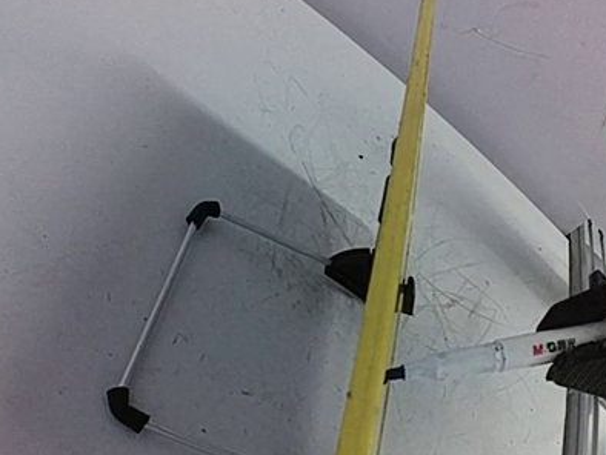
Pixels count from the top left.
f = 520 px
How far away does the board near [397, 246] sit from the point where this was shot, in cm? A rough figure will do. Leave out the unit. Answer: 11
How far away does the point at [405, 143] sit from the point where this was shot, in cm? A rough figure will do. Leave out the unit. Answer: 14
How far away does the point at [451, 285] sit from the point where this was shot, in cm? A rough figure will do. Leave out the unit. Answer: 45
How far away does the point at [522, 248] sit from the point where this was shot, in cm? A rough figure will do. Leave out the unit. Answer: 57
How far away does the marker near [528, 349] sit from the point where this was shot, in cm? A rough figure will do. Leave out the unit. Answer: 14
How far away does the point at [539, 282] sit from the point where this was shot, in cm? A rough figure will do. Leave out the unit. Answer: 54
